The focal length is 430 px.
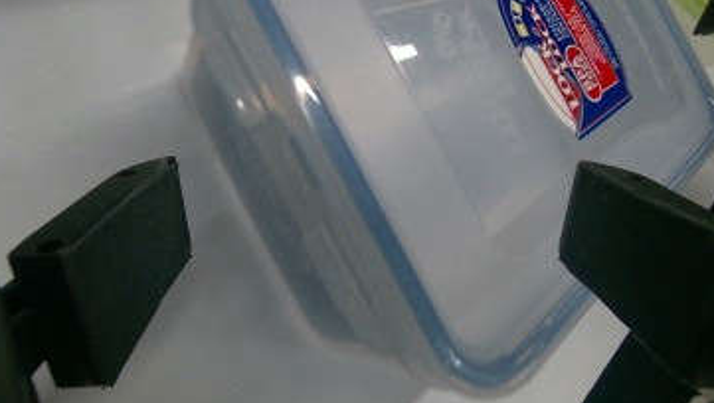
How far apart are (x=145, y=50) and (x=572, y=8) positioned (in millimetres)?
139

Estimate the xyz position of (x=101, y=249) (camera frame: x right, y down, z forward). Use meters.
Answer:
(-0.040, 0.008, 0.066)

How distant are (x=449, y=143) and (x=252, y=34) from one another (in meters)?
0.048

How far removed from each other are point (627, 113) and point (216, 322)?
0.144 meters

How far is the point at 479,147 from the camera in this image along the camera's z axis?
0.101 m

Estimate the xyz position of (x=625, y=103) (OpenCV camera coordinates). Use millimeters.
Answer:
(87, -32, 139)

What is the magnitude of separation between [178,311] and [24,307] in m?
0.065

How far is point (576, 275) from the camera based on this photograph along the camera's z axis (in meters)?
0.092

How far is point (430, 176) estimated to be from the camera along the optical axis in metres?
0.091

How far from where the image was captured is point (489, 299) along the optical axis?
0.303 ft

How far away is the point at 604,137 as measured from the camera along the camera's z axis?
12.7 cm

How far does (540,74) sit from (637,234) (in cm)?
5.8

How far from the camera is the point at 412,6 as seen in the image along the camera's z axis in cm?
10.2

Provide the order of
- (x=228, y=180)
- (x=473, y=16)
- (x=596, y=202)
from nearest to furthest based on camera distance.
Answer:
1. (x=596, y=202)
2. (x=473, y=16)
3. (x=228, y=180)

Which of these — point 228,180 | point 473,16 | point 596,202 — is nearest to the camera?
point 596,202

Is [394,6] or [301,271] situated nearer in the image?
[394,6]

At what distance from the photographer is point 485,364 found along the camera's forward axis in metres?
0.087

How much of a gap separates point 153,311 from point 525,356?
77 millimetres

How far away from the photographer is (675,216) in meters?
0.072

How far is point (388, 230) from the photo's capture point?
0.274ft

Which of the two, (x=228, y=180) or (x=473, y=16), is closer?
(x=473, y=16)

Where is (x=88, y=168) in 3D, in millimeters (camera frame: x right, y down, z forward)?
(-77, -9, 120)

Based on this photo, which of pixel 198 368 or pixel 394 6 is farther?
pixel 198 368
